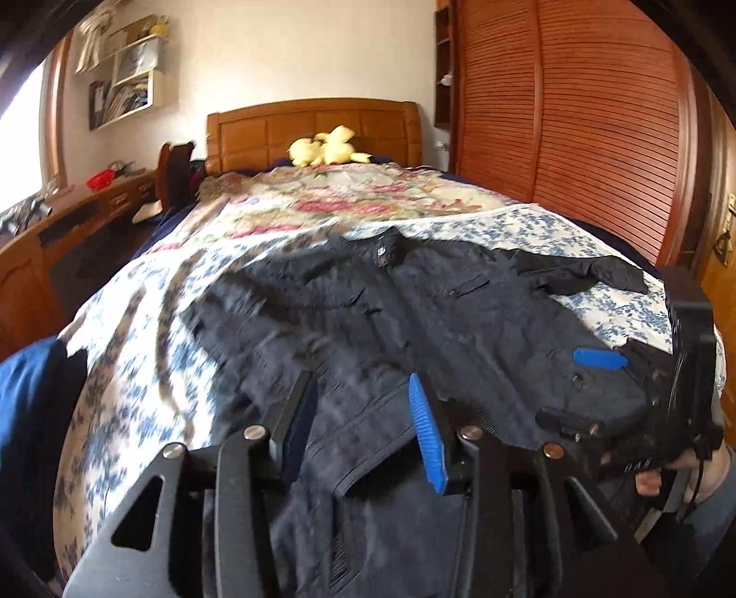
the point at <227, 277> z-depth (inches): 15.9
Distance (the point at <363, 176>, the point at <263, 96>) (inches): 38.0
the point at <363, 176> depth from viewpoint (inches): 55.1
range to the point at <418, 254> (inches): 22.0
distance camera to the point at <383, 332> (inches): 14.8
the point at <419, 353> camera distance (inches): 13.1
